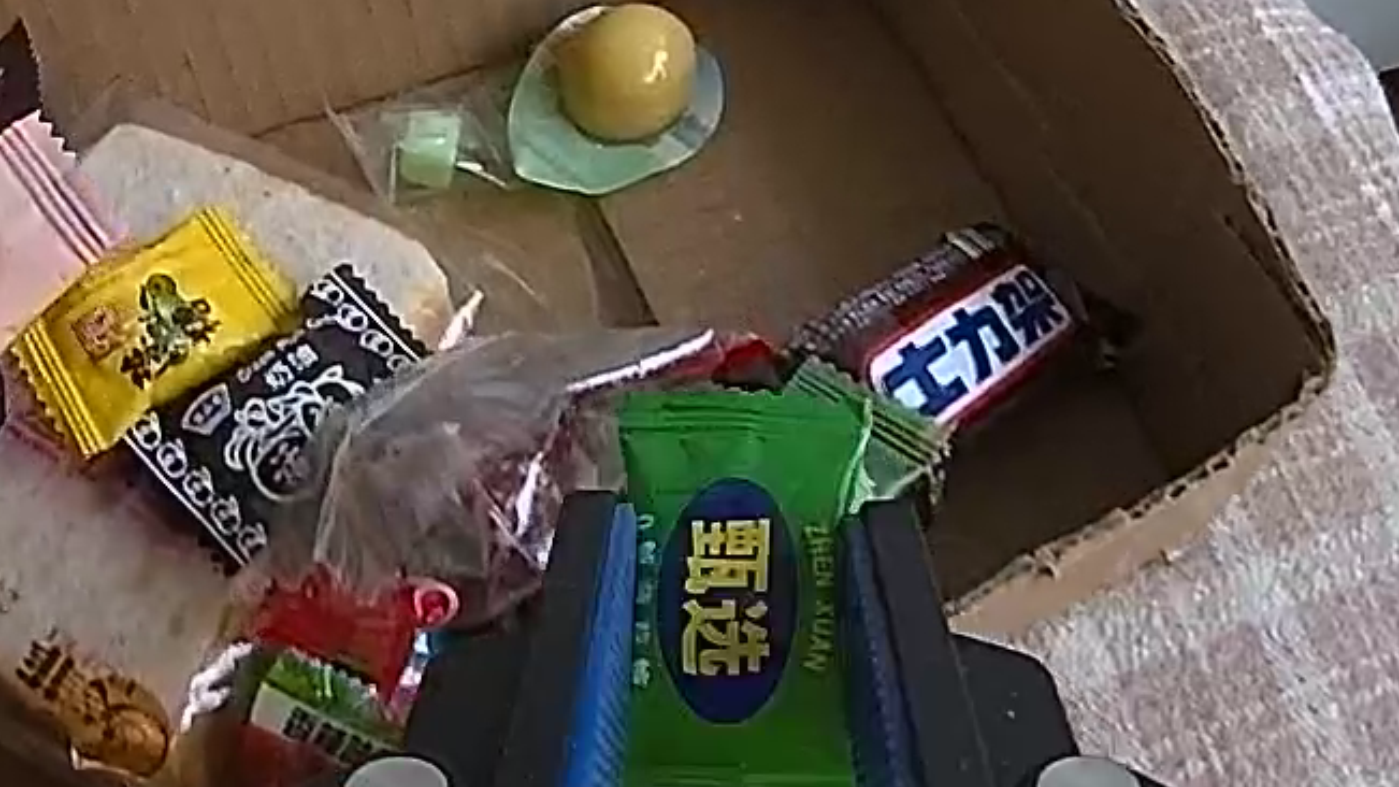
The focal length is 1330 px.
The green candy packet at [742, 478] is the target; the vertical direction the yellow ball candy needs to travel in the image is down.
To reach the cardboard box at [933, 61], the yellow ball candy would have to move horizontally in the image, toward the right.
the green candy packet is the destination; in depth from the camera, the yellow ball candy goes closer
Along the image's vertical axis, the green candy packet is displaced from the cardboard box at [933, 61] in this direction: down.
Pushing the cardboard box at [933, 61] to the green candy packet moves it, in depth from the camera, closer
